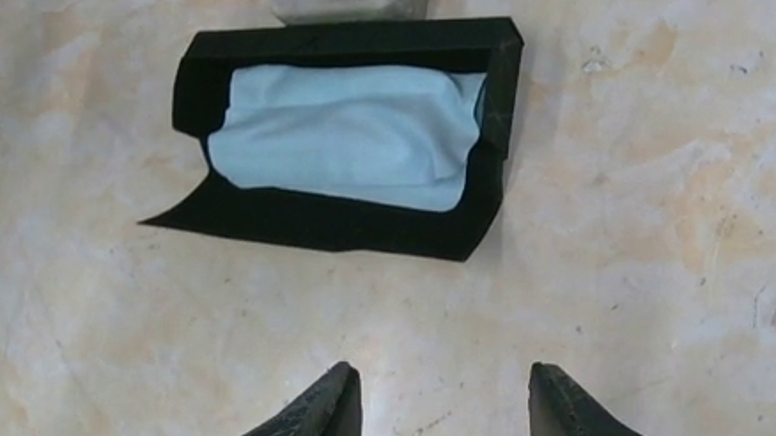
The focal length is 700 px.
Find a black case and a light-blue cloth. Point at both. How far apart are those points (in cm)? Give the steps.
Black case: pixel (279, 217), depth ≈ 31.5 cm
Light-blue cloth: pixel (385, 133), depth ≈ 30.4 cm
Gap in the image plane ≈ 6.1 cm
Depth gap = 31.5 − 30.4 = 1.1 cm
Straight-line distance = √(gap in the image plane² + depth gap²) = √(6.1² + 1.1²) = 6.2 cm
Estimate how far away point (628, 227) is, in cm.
27.5
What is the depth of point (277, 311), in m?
0.328
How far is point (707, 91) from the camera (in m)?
0.272
